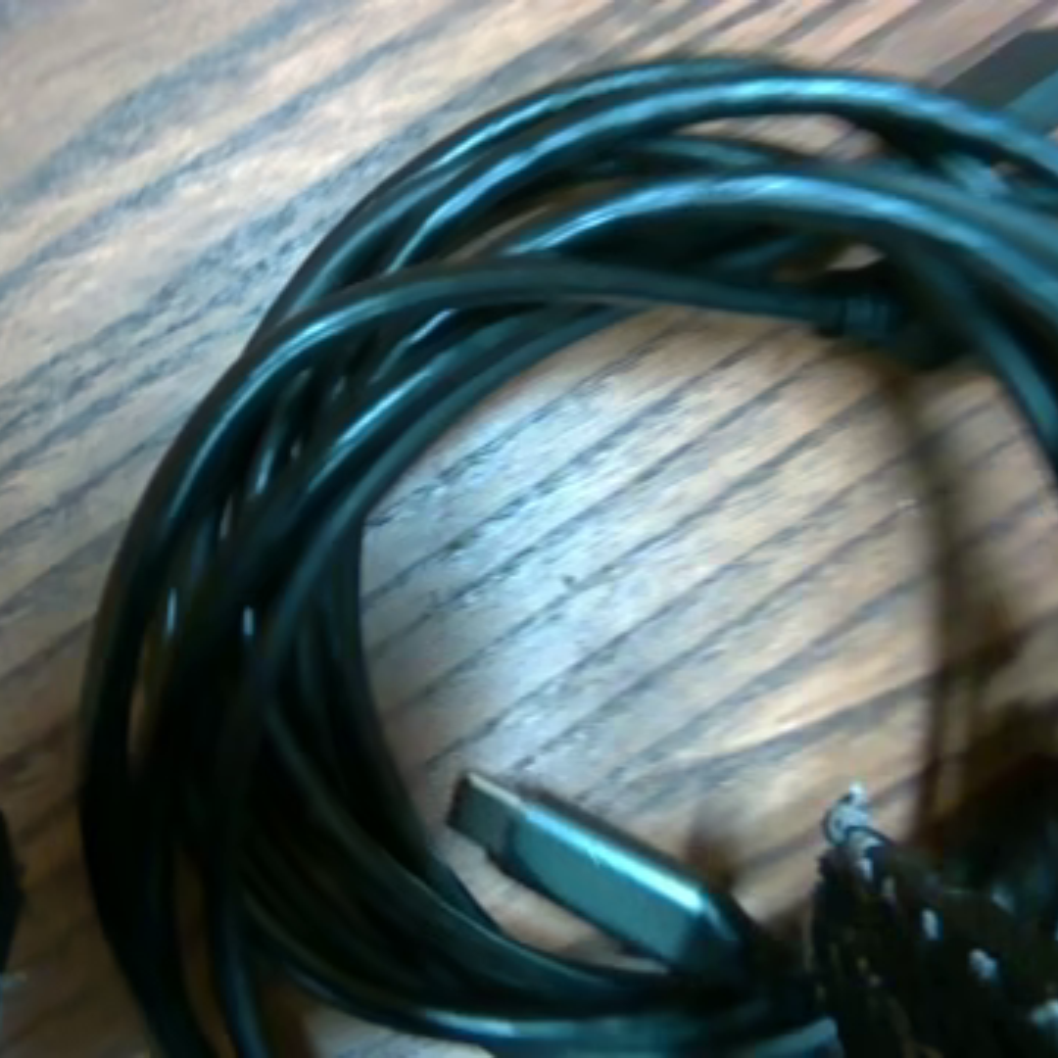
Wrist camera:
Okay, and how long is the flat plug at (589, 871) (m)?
~0.039 meters.
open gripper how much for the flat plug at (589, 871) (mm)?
~11 millimeters.
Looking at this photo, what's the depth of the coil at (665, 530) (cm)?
~11.6 centimeters.
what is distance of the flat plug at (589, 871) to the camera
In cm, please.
~11.0 centimeters.
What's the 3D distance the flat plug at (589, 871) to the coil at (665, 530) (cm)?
~4.1 centimeters.
